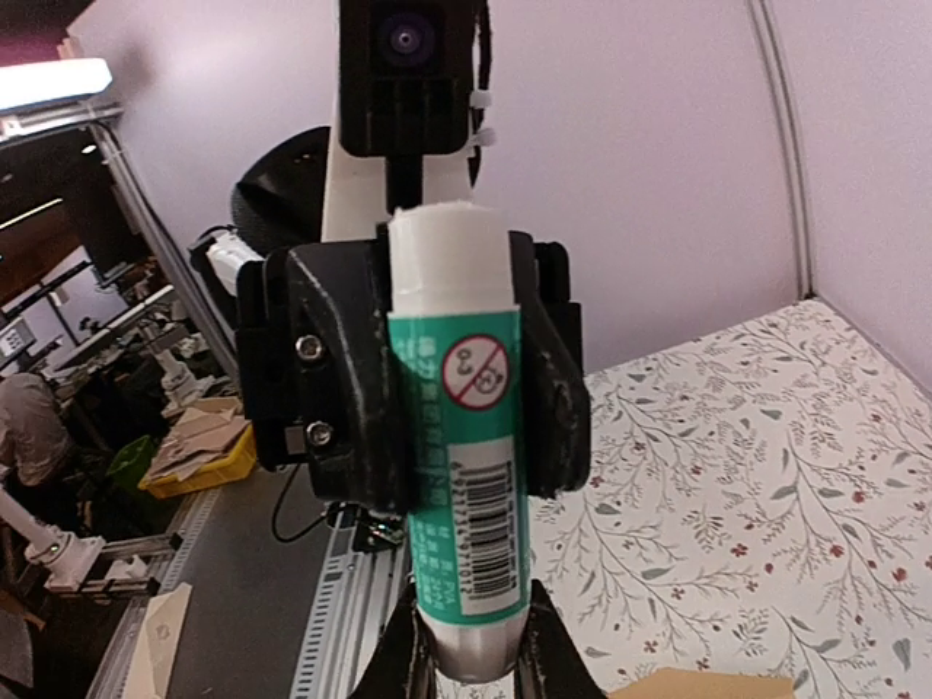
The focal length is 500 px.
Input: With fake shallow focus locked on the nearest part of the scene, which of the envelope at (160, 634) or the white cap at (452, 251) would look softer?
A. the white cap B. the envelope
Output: B
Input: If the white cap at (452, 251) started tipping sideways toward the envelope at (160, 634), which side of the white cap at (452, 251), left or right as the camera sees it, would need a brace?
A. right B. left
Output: B
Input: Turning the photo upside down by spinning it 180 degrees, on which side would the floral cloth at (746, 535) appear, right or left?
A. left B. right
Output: A
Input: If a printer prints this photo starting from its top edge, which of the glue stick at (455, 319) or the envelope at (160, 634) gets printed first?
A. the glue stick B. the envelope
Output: A
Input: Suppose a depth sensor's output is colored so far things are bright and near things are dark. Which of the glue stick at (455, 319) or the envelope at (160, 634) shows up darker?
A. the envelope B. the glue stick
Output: B
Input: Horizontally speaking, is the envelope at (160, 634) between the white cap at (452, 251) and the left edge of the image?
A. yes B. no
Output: A
